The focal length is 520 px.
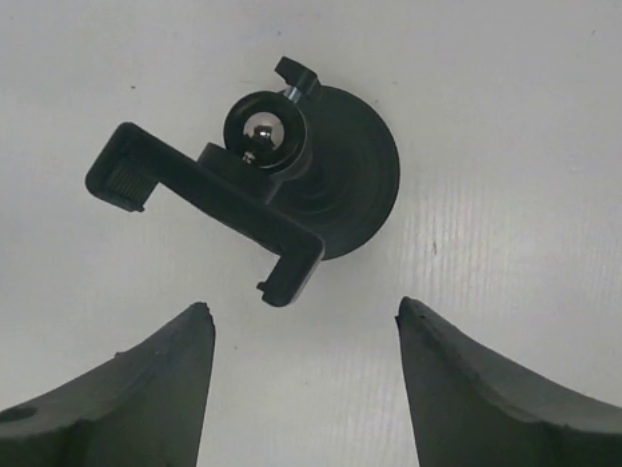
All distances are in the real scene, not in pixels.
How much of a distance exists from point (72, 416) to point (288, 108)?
12.1 cm

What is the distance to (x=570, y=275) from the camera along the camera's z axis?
1.083 ft

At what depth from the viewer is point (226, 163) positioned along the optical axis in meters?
0.16

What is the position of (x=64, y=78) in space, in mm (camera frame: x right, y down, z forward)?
(-168, -106, 357)

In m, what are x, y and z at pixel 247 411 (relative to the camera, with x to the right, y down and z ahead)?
(-0.043, 0.122, 0.351)

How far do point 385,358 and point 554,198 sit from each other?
0.15 meters

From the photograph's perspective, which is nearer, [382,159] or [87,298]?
[382,159]

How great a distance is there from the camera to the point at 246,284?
13.73 inches

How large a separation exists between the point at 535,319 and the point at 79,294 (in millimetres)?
307

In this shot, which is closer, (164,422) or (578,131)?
(164,422)

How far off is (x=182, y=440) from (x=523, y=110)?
30.0 cm

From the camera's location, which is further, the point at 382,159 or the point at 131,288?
the point at 131,288

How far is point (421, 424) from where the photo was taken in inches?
4.60

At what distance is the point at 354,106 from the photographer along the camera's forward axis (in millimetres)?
333

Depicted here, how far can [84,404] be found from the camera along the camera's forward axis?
78 millimetres

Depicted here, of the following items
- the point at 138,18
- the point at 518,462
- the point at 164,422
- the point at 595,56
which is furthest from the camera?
the point at 138,18

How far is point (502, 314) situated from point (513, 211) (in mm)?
66

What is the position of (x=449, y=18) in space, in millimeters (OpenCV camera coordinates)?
(88, -137, 334)

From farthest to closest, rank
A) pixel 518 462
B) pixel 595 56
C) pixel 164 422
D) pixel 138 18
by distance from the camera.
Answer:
pixel 138 18 > pixel 595 56 > pixel 164 422 > pixel 518 462

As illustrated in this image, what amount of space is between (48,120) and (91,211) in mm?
69

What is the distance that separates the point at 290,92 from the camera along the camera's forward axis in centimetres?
17.5

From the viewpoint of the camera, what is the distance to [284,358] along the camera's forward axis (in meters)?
0.35

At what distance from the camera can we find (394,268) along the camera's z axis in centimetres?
34.0
